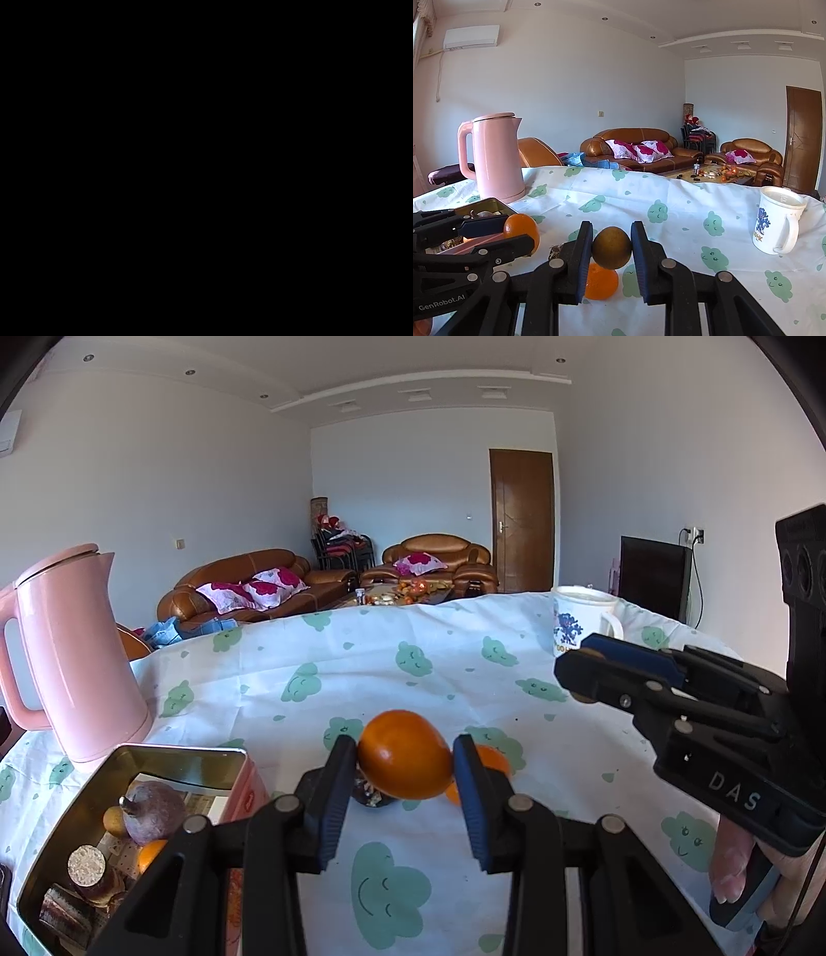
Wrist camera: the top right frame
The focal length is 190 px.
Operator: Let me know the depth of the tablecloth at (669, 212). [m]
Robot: 0.384
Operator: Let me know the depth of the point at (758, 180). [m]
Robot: 2.390
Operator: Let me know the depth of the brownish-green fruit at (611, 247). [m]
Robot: 0.103
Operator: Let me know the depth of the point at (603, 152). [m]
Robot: 2.638
